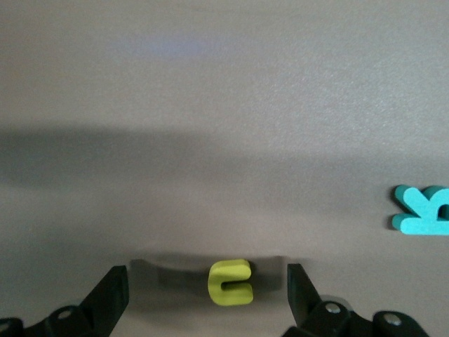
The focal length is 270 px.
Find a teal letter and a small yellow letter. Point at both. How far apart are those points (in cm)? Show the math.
Teal letter: at (423, 210), depth ≈ 14.1 cm
Small yellow letter: at (231, 282), depth ≈ 15.4 cm
Difference across the image ≈ 10.9 cm
Depth difference = 15.4 - 14.1 = 1.3 cm
Total distance = √(difference across the image² + depth difference²) = √(10.9² + 1.3²) = 11.0 cm
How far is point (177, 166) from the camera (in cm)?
14.7
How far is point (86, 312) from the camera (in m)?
0.111
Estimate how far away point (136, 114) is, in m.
0.143
